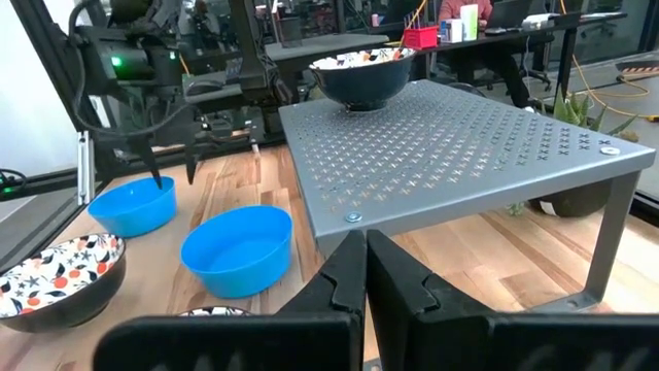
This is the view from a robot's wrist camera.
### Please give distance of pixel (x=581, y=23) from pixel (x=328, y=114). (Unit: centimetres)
A string stretched from pixel (x=581, y=23) to pixel (x=328, y=114) would measure 332.8 cm.

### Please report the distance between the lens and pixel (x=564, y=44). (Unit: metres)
Relative to the camera, pixel (x=564, y=44) sits at a depth of 3.039 m.

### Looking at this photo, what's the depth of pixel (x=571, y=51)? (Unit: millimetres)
From where the picture was taken, pixel (x=571, y=51) is about 3033 mm away.

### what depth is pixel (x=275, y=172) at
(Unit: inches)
From the lens, pixel (x=275, y=172) is about 24.4 in away.

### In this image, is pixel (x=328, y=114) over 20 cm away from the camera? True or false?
True.

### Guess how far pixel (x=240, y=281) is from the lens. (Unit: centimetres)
From the viewpoint of this photo, pixel (x=240, y=281) is 32.6 cm away.

